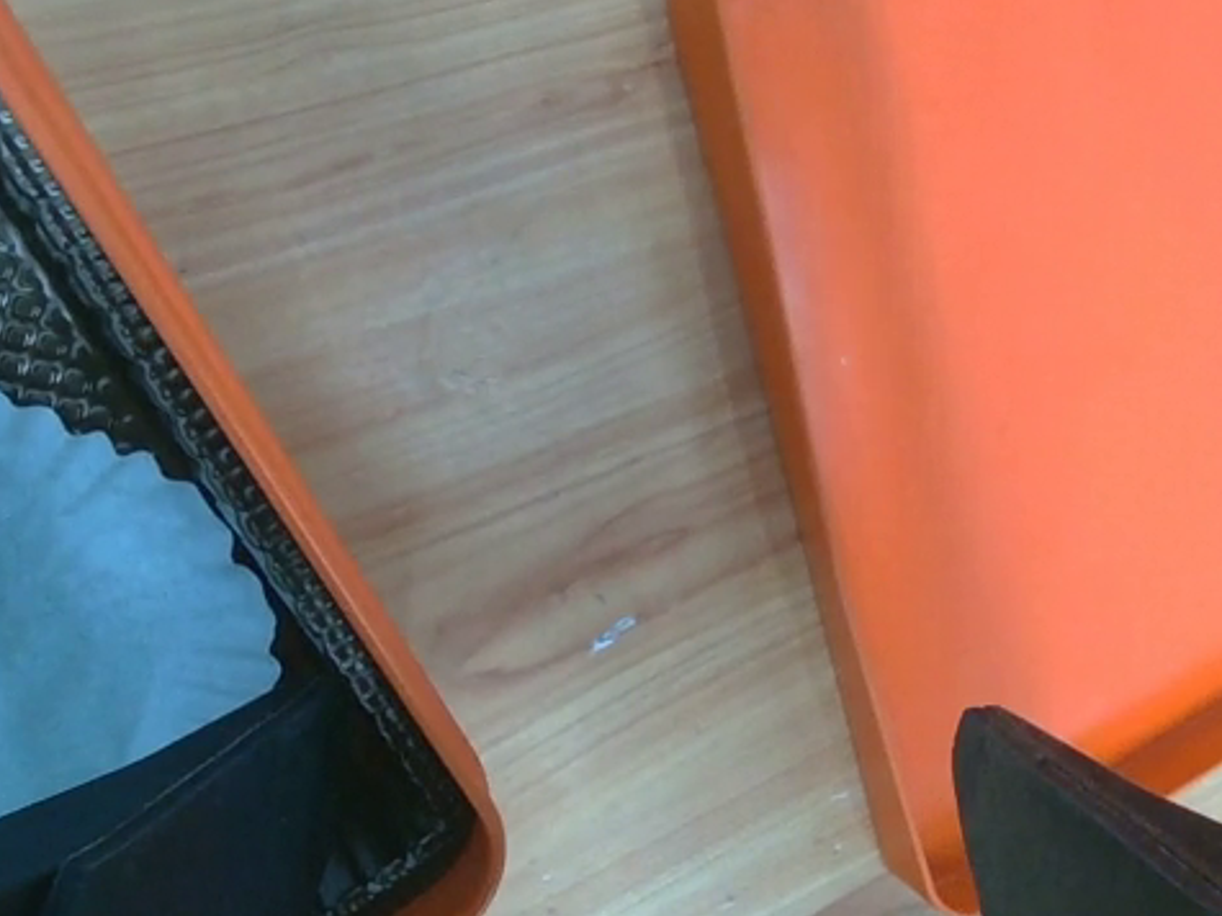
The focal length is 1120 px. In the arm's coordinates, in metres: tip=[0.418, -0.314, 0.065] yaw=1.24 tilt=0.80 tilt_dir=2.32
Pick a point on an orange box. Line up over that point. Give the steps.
Orange box: pixel (1218, 219)
Spot straight below the gripper: (525, 629)
Error right in the picture: about 0.156 m
Error up in the picture: about 0.079 m
Picture right, in the arm's axes = (cos(yaw), sin(yaw)) = (cos(1.24), sin(1.24)) = (0.325, 0.946)
Picture up, in the arm's axes = (-sin(yaw), cos(yaw)) = (-0.946, 0.325)
Move = error right * picture right + error up * picture up = 0.156 * (0.325, 0.946) + 0.079 * (-0.946, 0.325) = (-0.024, 0.173) m
Goal = tip + move = (0.418, -0.314) + (-0.024, 0.173) = (0.394, -0.141) m
Distance to move = sqrt((-0.024)^2 + 0.173^2) = 0.175 m
Lined up already (within 0.02 m)? 0.175 >= 0.02, so no
